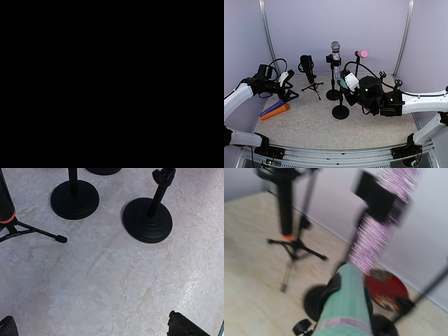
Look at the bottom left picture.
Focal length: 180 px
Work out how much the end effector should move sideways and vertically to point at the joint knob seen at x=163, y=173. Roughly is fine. 11cm to the right and 7cm up, roughly.
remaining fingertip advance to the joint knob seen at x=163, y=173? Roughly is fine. 20cm in the pointing direction.
